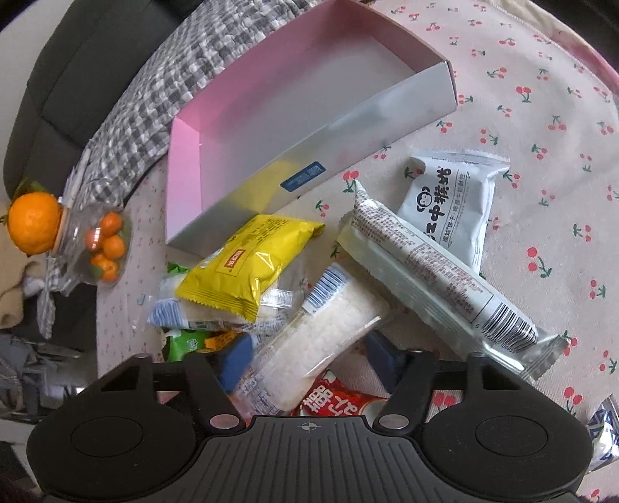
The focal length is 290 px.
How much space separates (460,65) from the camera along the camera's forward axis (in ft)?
0.544

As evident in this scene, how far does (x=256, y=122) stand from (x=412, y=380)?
0.922 feet

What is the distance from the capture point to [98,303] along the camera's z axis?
43.2 centimetres

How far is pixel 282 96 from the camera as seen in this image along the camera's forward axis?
0.261 metres

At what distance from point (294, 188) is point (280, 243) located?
0.168 ft

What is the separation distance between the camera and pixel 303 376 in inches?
5.68

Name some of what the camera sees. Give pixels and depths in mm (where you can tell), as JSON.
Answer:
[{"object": "empty pink box", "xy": [294, 89], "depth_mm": 254}, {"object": "clear rice-cracker pack", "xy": [317, 340]}]

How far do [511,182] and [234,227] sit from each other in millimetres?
203

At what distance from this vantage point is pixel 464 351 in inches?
4.43

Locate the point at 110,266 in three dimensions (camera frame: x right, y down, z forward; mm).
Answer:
(-309, -1, 371)

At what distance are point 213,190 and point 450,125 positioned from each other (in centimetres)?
22.4

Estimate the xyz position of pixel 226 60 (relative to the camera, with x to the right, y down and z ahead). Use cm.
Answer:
(-10.3, -25.4, 27.8)

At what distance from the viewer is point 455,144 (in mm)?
158

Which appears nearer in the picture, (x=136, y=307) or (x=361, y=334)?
(x=361, y=334)

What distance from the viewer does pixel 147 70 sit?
0.498 metres

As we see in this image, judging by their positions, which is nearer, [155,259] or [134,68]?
[155,259]

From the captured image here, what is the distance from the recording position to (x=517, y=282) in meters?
0.124

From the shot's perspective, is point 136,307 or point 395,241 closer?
point 395,241
